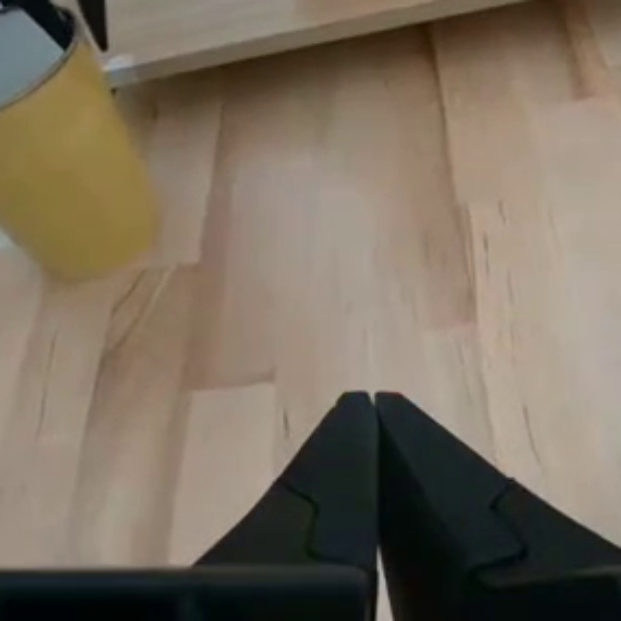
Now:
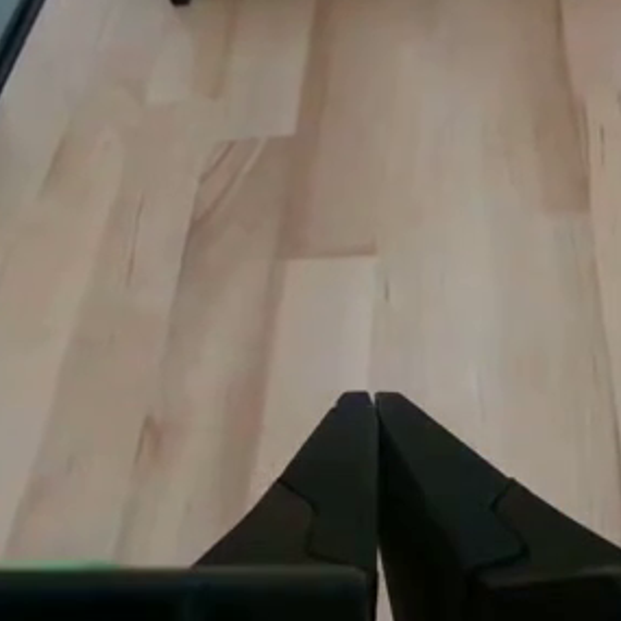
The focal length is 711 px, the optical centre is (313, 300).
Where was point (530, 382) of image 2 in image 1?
hidden
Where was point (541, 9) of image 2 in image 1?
[427, 123]
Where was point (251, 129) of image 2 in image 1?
[158, 260]
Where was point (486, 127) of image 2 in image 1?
[378, 243]
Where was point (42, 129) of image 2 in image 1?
out of view
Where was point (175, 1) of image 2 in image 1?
hidden
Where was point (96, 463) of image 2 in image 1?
hidden
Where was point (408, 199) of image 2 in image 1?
[306, 321]
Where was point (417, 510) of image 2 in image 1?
on the gripper
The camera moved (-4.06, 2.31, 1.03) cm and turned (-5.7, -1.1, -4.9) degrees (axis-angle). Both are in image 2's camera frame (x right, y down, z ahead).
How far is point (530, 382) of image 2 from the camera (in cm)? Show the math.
Same point in image 1: hidden, so can't triangulate
Estimated depth ≈ 27.1 cm
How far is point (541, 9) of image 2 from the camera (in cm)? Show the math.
Same point in image 1: (427, 123)
Lens distortion: small
Without the rotation = (427, 123) rotated by (5.7, 1.1, 4.9) degrees = (463, 57)
Disparity in x = 463 - 541 = -78 px
Pixels from centre = 463 - 313 = 150 px
Depth = (focal length × move right - pixels from centre × move ahead) / disparity = (711 × (-4.06) - 150 × 1.03) / (-78) = (-2886.66 - 154.5) / (-78) = -3041.16 / (-78) = 39.0 cm
